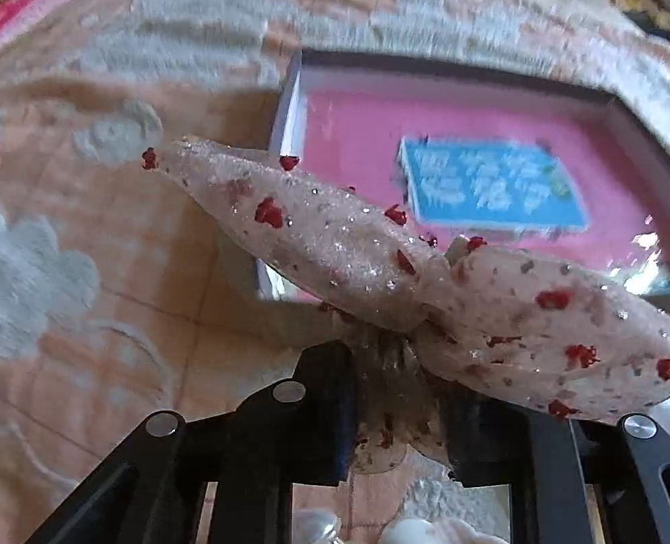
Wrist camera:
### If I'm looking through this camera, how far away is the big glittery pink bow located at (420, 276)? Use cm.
Approximately 8.5 centimeters

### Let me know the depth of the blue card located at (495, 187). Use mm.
Approximately 254 millimeters

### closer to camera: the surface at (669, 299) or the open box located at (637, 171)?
The surface at (669, 299)

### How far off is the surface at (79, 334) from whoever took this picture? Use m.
Approximately 0.180 meters

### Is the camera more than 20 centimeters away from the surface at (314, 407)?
No

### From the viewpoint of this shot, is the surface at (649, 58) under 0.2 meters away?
No

